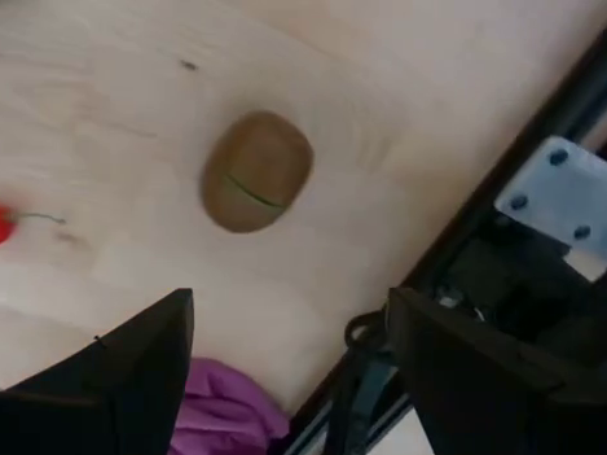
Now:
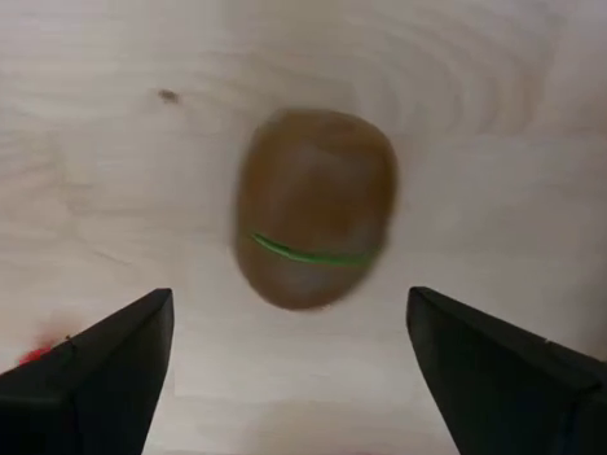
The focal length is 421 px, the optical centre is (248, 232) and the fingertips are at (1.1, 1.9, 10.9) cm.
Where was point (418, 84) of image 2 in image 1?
[333, 125]
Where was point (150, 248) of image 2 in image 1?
[129, 160]
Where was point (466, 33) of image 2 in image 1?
[364, 107]
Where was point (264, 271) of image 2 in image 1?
[219, 201]
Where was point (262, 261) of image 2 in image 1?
[221, 194]
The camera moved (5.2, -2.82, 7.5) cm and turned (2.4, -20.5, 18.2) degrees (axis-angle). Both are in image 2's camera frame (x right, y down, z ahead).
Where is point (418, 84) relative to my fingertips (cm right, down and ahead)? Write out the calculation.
Same point in image 1: (333, 125)
Lens distortion: small
With the camera's turn undone = (333, 125) rotated by (-2.4, 20.5, -18.2) degrees = (462, 81)
Parallax in x = 462 - 418 = 44 px
Pixels from centre = 462 - 248 = 214 px
Depth = (focal length * move right - pixels from centre * move ahead) / parallax = (421 * 5.2 - 214 * 7.5) / 44 = (2189.2 - 1605) / 44 = 584.2 / 44 = 13.3 cm
Right of the camera = (x - centre x) * depth / focal length = (418 - 248) * 13.3 / 421 = 5.4 cm
Down from the camera = (y - centre y) * depth / focal length = (84 - 232) * 13.3 / 421 = -4.7 cm
Offset = (right, down, depth) - fingertips = (5.4, -4.7, 13.3) - (1.1, 1.9, 10.9) = (4.3, -6.6, 2.4) cm
Between the fingers? no
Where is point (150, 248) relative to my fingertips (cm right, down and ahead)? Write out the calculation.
Same point in image 1: (129, 160)
Lens distortion: small
With the camera's turn undone = (129, 160) rotated by (-2.4, 20.5, -18.2) degrees = (268, 196)
Parallax in x = 268 - 150 = 118 px
Pixels from centre = 268 - 248 = 20 px
Depth = (focal length * move right - pixels from centre * move ahead) / parallax = (421 * 5.2 - 20 * 7.5) / 118 = (2189.2 - 150) / 118 = 2039.2 / 118 = 17.3 cm
Right of the camera = (x - centre x) * depth / focal length = (150 - 248) * 17.3 / 421 = -4.0 cm
Down from the camera = (y - centre y) * depth / focal length = (248 - 232) * 17.3 / 421 = 0.7 cm
Offset = (right, down, depth) - fingertips = (-4.0, 0.7, 17.3) - (1.1, 1.9, 10.9) = (-5.1, -1.2, 6.4) cm
Between the fingers? no
